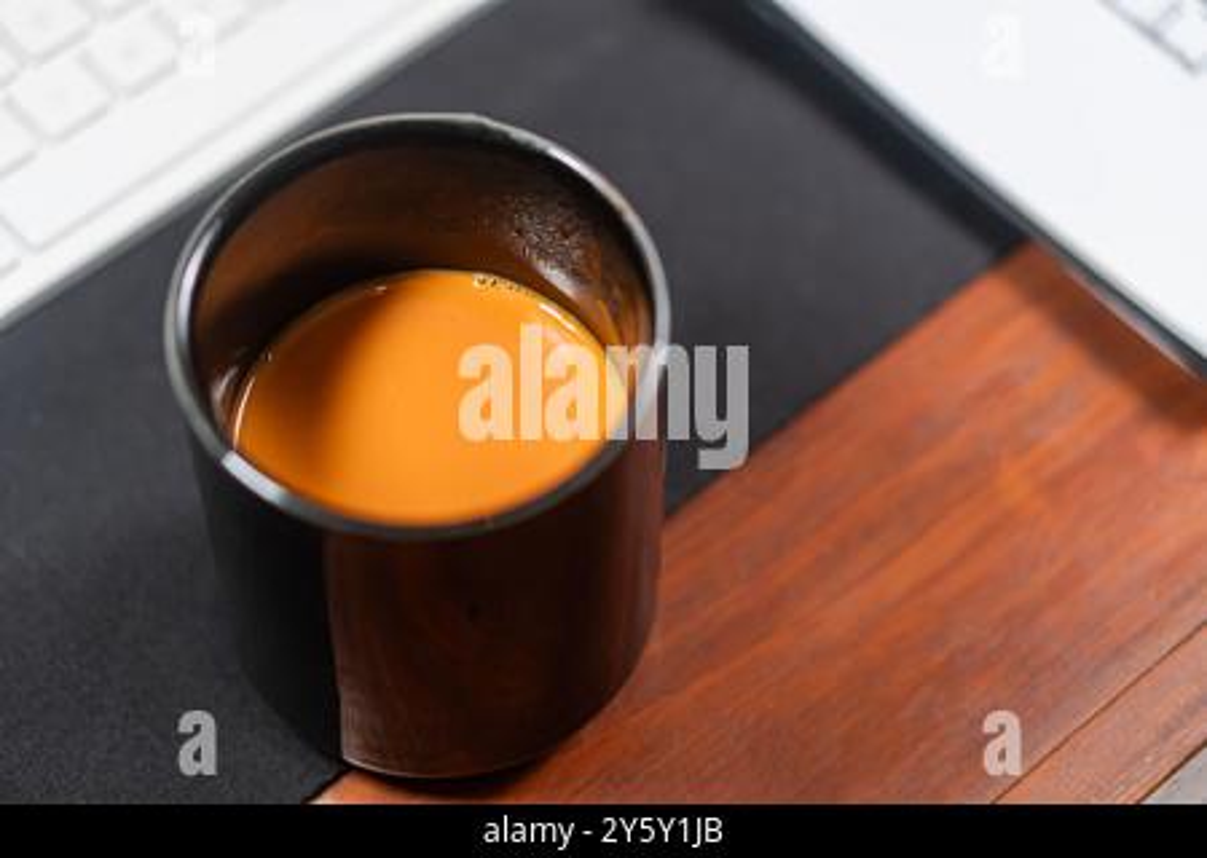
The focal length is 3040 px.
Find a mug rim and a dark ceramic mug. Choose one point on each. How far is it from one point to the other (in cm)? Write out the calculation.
Mug rim: at (331, 151), depth ≈ 46.7 cm
Dark ceramic mug: at (441, 588), depth ≈ 44.5 cm
Difference in the image plane ≈ 6.8 cm
Depth difference = 46.7 - 44.5 = 2.2 cm
Distance = √(difference in the image plane² + depth difference²) = √(6.8² + 2.2²) = 7.1 cm
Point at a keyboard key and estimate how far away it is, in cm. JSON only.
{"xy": [60, 97], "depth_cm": 54.6}
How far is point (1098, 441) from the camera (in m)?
0.55
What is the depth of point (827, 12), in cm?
56.6
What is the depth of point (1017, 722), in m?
0.52
